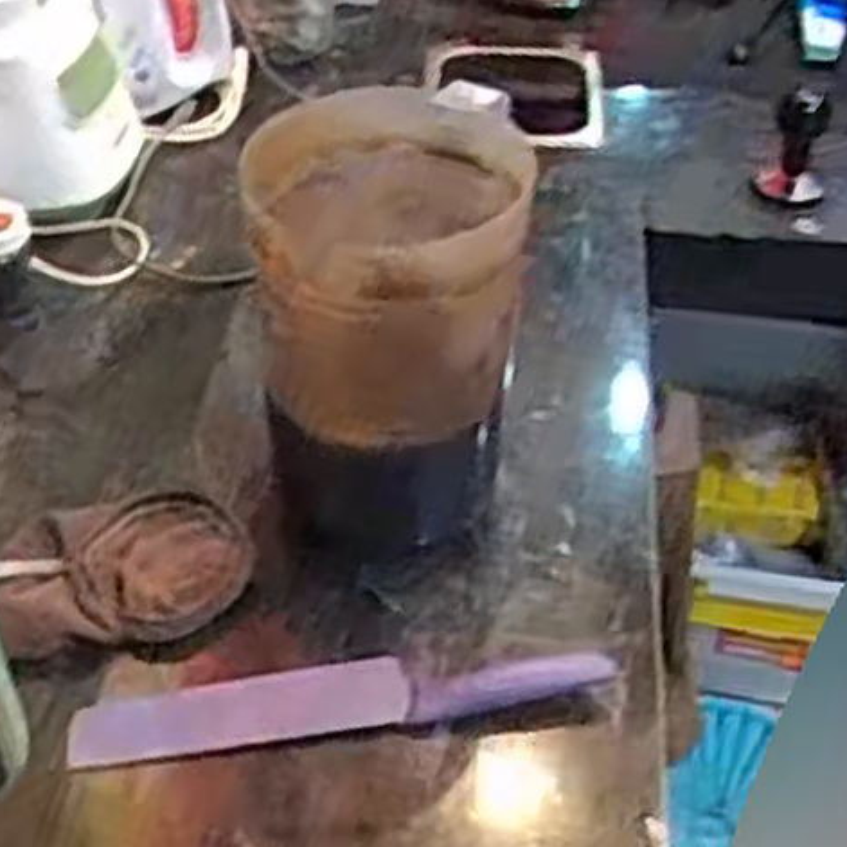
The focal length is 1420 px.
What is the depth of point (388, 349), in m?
0.76
